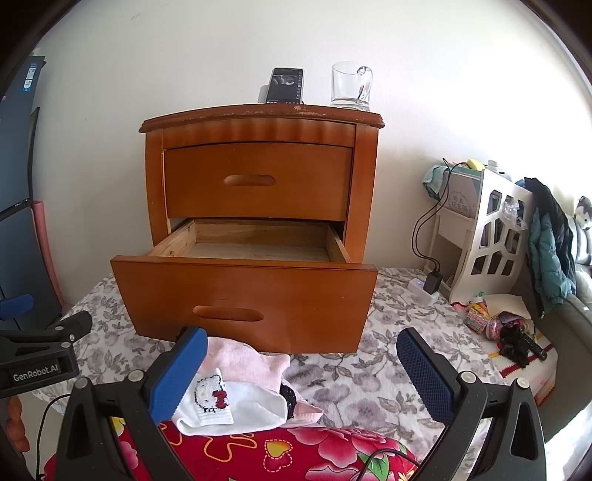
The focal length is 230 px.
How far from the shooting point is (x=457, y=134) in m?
0.661

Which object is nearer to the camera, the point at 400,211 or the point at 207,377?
the point at 207,377

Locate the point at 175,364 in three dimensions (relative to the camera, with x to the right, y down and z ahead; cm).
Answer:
(-5.0, 4.2, 7.5)

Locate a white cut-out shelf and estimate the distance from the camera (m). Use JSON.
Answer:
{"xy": [492, 236], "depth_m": 0.571}

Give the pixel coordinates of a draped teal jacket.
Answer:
[547, 251]

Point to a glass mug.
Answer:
(349, 86)

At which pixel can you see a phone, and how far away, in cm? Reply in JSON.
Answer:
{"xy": [284, 86], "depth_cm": 39.0}

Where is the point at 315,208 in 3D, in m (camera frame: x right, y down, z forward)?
(0.030, -0.101, 0.431)

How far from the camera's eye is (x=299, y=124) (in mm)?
358

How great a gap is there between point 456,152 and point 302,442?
1033 millimetres

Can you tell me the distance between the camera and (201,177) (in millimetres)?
395

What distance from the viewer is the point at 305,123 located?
35.8 cm

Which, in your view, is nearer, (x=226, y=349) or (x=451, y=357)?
(x=226, y=349)

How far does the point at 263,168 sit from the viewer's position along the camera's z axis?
395 millimetres

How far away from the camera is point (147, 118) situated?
2.005ft

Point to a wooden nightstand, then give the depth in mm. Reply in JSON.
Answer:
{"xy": [258, 207], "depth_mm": 427}

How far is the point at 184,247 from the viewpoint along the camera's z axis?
0.482m

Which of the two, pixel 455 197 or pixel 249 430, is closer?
pixel 249 430

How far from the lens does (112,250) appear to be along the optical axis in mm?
840

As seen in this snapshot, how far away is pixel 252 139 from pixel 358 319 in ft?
1.157

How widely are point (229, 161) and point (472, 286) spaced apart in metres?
0.828

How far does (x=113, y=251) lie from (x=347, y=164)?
1.113 metres

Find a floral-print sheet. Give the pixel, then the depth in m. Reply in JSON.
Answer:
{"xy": [370, 377], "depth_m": 0.406}
